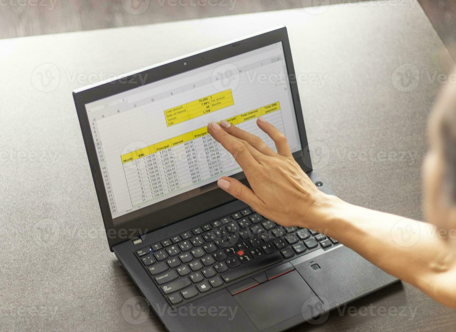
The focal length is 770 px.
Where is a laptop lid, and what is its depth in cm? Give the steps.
Position in the image: (175, 134)
Edge pixels: (96, 188), (290, 59)
Size in pixels = √((290 − 96)² + (188 − 59)²) = 233 px
Physical size ≈ 33.1 cm
Depth = focal length × physical size ÷ size in pixels = 770 × 33.1 ÷ 233 = 109.4 cm
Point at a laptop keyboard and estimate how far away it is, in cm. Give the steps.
Position in the image: (223, 253)
Edge pixels: (148, 272), (334, 240)
Size in pixels = √((334 − 148)² + (272 − 240)²) = 189 px
Physical size ≈ 26.1 cm
Depth = focal length × physical size ÷ size in pixels = 770 × 26.1 ÷ 189 = 106.3 cm
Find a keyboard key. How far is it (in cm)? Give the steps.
Position in the image: (252, 267)
Edge pixels: (222, 278), (291, 250)
Size in pixels = √((291 − 222)² + (278 − 250)²) = 74 px
Physical size ≈ 10.2 cm
Depth = focal length × physical size ÷ size in pixels = 770 × 10.2 ÷ 74 = 106.1 cm
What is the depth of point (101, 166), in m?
1.055
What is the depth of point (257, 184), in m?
1.074
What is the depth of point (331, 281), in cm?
103.8
